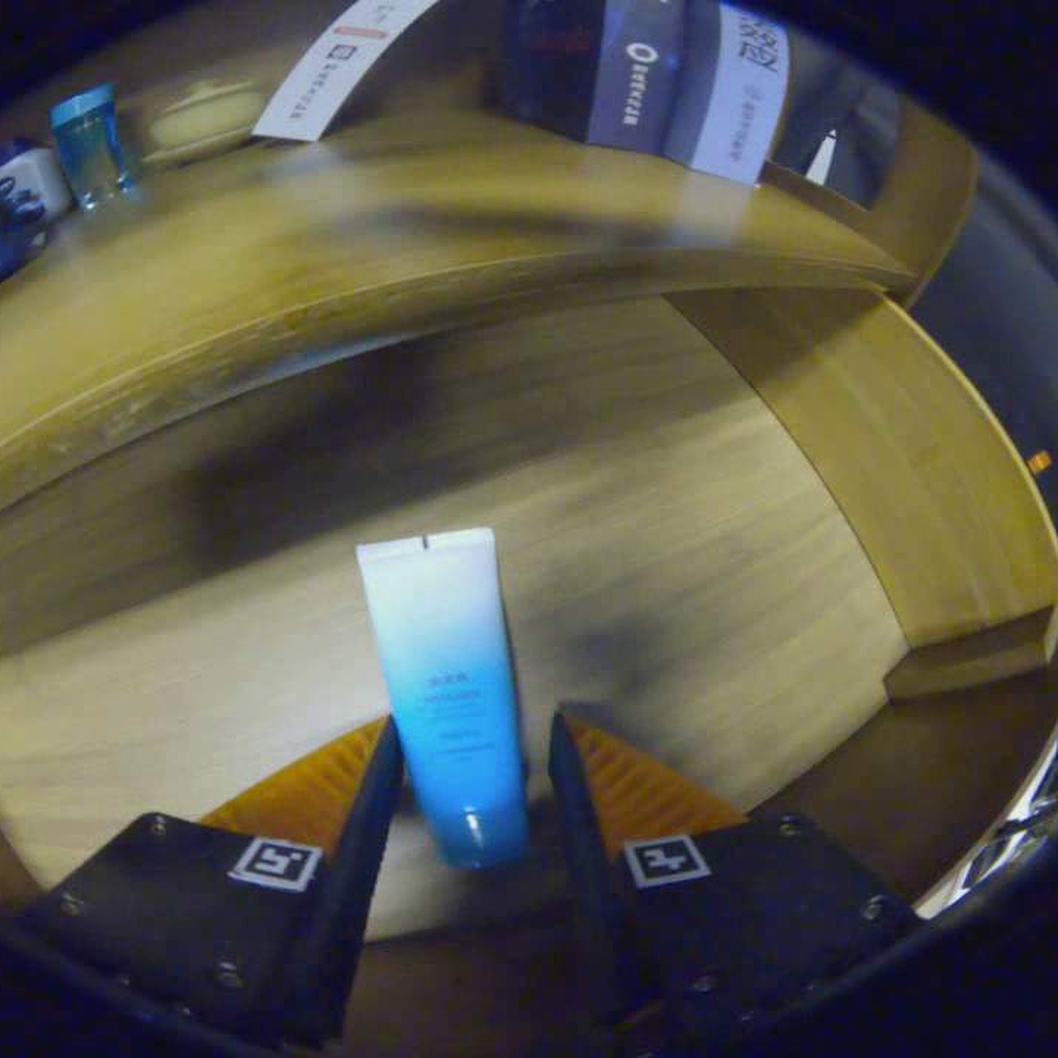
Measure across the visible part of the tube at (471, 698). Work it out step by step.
Real span ≈ 3.5 cm
Edge pixels: (392, 709), (515, 693)
Span in pixels = √((515 - 392)² + (709 - 693)²) = 124 px
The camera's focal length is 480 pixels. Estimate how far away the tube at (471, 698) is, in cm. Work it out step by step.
Distance from the camera = focal length × real span / span in pixels = 480 × 3.5 / 124 = 13.5 cm
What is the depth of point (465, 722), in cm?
12.7
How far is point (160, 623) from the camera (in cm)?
16.3
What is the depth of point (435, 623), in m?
0.13
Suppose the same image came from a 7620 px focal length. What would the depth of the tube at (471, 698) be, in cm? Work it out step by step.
Distance from the camera = focal length × real span / span in pixels = 7620 × 3.5 / 124 = 215.1 cm
